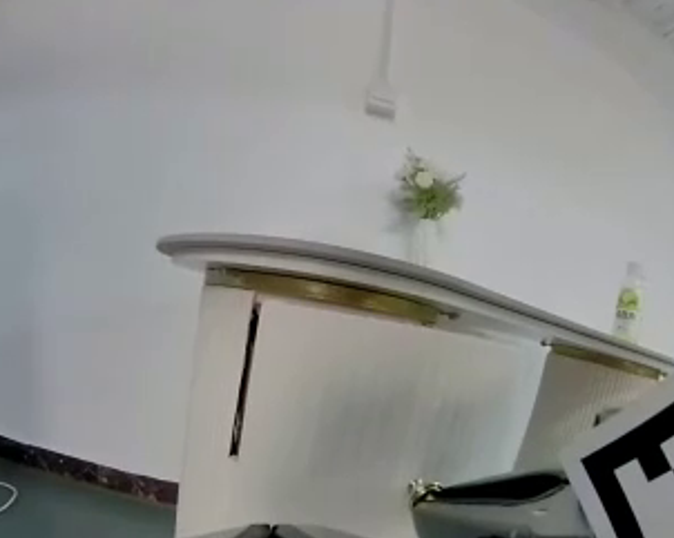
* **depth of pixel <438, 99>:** 1.065 metres.
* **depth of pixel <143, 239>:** 0.858 metres.
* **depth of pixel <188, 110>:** 0.920 metres.
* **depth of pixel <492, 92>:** 1.112 metres.
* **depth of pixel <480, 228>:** 1.042 metres.
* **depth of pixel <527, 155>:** 1.111 metres.
